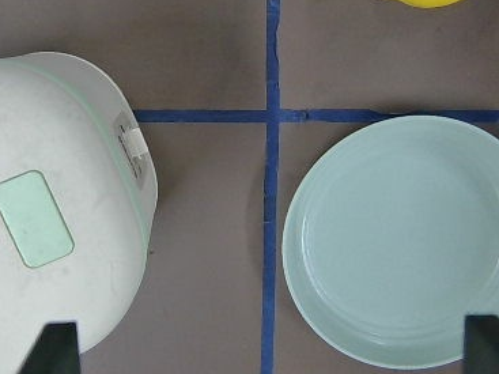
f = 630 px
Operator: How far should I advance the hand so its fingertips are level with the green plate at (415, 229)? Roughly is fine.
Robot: About 13 in
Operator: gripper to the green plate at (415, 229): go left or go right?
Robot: Right
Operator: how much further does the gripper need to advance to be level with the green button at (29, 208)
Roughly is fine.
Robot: About 6 in
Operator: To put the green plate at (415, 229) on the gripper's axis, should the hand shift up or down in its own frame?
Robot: Down
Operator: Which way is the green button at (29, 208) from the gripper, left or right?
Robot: Left
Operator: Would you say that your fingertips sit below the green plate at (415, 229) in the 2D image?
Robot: Yes
